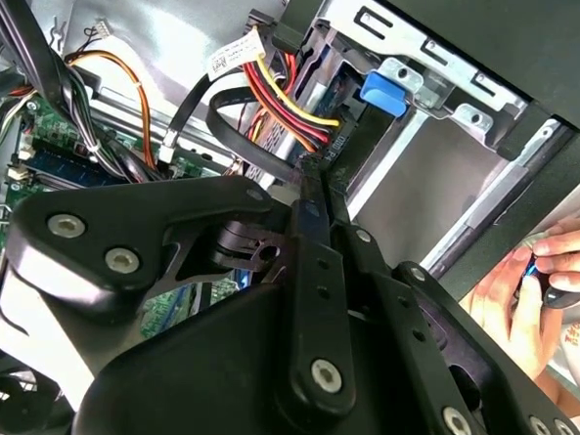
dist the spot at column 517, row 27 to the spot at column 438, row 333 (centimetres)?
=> It's about 9.6 centimetres.
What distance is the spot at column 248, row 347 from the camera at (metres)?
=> Looks like 0.071 metres.
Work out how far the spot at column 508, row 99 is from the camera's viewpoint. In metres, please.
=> It's about 0.134 metres away.
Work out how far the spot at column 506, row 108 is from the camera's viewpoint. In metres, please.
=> Around 0.139 metres.
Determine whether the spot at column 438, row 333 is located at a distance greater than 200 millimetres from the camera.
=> Nope
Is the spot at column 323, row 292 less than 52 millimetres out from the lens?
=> Nope
